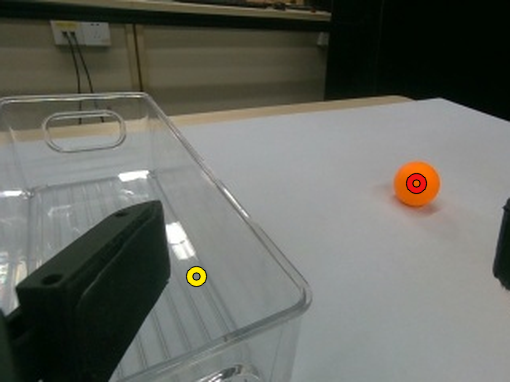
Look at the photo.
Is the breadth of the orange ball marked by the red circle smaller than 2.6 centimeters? No.
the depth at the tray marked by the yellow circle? 21.6 centimeters.
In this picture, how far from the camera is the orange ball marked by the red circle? 29.8 centimeters.
